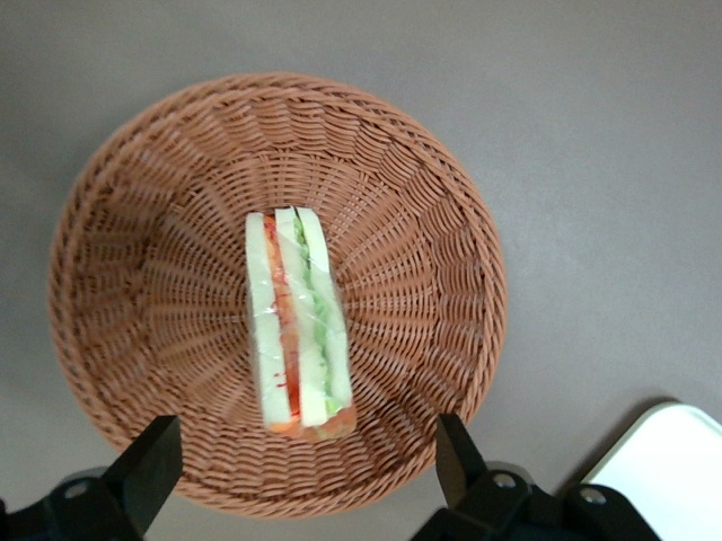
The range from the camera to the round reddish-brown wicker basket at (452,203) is 10.8 inches.
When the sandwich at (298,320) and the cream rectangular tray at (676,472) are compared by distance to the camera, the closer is the sandwich.
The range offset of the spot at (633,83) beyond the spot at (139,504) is 7.7 inches.
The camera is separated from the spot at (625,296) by 13.3 inches.
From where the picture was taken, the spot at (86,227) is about 10.6 inches away.
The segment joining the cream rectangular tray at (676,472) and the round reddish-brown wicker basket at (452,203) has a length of 11.9 inches.
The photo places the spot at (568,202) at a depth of 12.8 inches.
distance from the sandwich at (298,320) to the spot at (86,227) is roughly 5.9 inches
